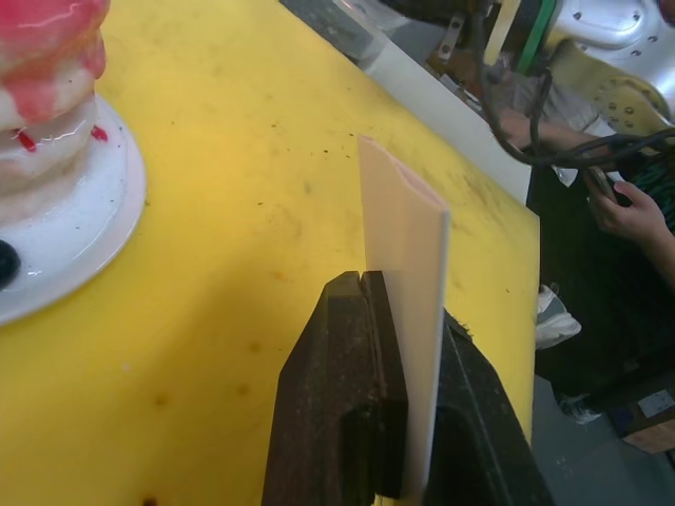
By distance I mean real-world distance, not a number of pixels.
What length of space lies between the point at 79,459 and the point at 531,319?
222mm

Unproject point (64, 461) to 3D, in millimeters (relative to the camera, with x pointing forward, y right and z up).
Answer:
(87, -58, -43)

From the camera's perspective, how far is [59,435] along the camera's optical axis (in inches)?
3.49

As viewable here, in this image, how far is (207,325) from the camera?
12.5 centimetres

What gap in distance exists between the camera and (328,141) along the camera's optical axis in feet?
0.786

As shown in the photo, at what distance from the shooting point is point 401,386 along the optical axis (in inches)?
2.43

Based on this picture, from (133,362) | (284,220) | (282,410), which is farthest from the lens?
(284,220)

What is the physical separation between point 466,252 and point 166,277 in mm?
174

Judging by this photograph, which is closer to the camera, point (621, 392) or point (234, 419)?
point (234, 419)

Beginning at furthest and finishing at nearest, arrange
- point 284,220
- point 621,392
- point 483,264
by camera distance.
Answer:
1. point 621,392
2. point 483,264
3. point 284,220

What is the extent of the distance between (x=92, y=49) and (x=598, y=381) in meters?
1.039

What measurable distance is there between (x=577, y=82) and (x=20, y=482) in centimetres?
34.1

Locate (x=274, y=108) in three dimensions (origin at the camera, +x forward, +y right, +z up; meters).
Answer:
(0.231, -0.036, 0.082)

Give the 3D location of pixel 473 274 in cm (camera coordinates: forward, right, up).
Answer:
(23.3, 7.5, -1.1)

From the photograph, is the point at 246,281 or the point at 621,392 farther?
the point at 621,392

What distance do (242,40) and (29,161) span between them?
0.203 meters

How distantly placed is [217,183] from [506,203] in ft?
0.797

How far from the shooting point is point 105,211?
0.395ft

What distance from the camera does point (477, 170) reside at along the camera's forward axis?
1.118ft

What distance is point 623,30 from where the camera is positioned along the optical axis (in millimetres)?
254

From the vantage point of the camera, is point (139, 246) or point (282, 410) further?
point (139, 246)

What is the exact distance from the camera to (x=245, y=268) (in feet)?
0.483

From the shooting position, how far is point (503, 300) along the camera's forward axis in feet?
0.767
